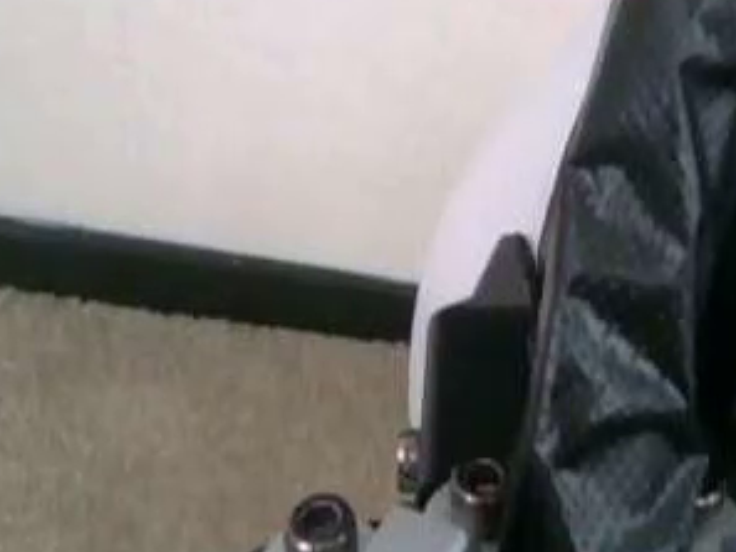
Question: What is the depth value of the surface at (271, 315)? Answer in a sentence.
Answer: I'd say 65 centimeters.

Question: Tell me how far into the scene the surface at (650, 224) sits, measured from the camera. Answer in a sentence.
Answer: The camera is 8 centimeters from the surface at (650, 224).

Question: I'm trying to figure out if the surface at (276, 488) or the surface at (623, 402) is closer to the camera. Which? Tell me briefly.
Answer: The surface at (623, 402), I think.

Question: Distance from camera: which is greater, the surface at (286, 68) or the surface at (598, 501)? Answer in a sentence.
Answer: The surface at (286, 68) is deeper.

